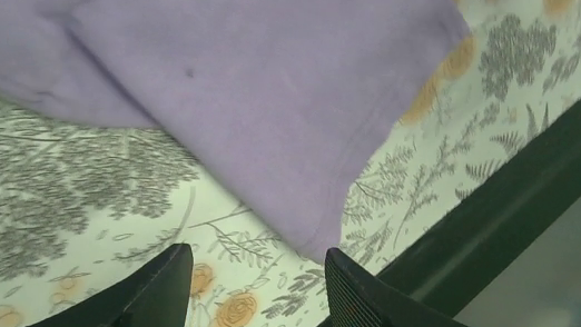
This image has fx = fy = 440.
> In the camera view, which way is the floral cloth near column 36, row 210 from the lavender cloth near column 278, row 49: left or right?
left
> Moving the gripper 4.8 centimetres ahead, are its fingertips carried past the floral cloth near column 36, row 210? Return a boolean.
true
> With respect to the image's vertical axis, is the floral cloth near column 36, row 210 displaced down or up from the lavender cloth near column 278, row 49?
down
